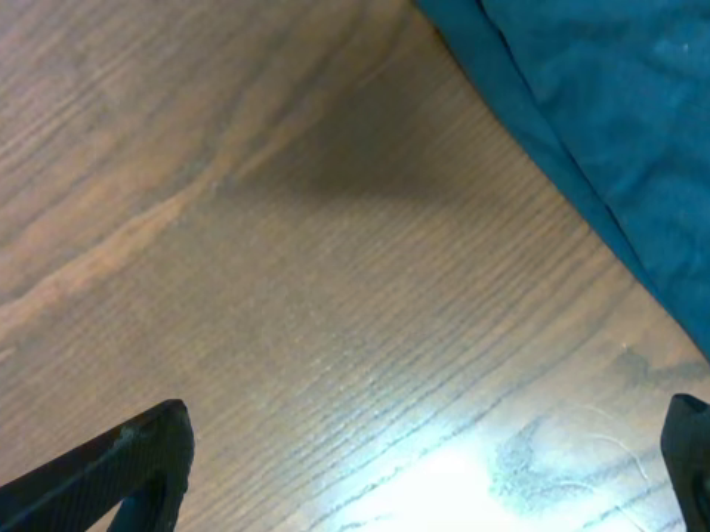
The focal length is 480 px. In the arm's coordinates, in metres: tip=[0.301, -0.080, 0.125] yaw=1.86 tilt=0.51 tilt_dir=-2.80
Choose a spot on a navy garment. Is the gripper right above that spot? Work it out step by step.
Navy garment: pixel (701, 111)
Going straight down, the gripper lands at: (432, 358)
Offset right in the picture ≈ 0.129 m
Offset up in the picture ≈ 0.120 m
Picture right, in the arm's axes = (cos(yaw), sin(yaw)) = (cos(1.86), sin(1.86)) = (-0.285, 0.958)
Picture up, in the arm's axes = (-sin(yaw), cos(yaw)) = (-0.958, -0.285)
Move = offset right * picture right + offset up * picture up = 0.129 * (-0.285, 0.958) + 0.120 * (-0.958, -0.285) = (-0.152, 0.089) m
Target = tip + move = (0.301, -0.080) + (-0.152, 0.089) = (0.149, 0.009) m
Distance to move = sqrt((-0.152)^2 + 0.089^2) = 0.176 m
Lined up (within 0.02 m)? 0.176 >= 0.02, so no
